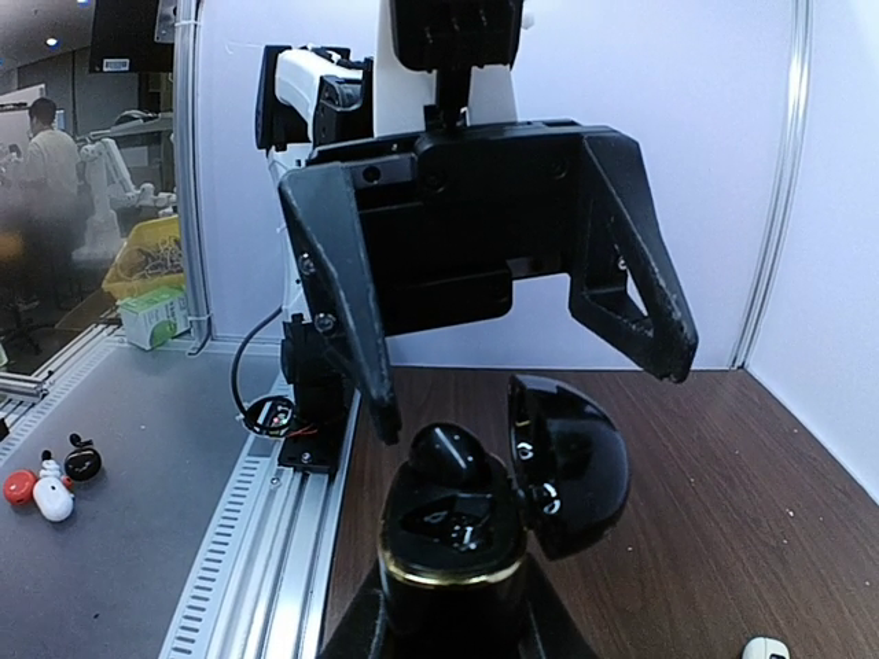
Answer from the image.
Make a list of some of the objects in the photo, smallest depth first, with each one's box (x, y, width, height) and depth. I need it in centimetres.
1. black round toy: [65, 434, 37, 48], 41.0 cm
2. black monitor: [89, 0, 84, 73], 52.6 cm
3. green white box: [118, 287, 72, 63], 68.2 cm
4. yellow plastic basket: [102, 216, 83, 85], 91.1 cm

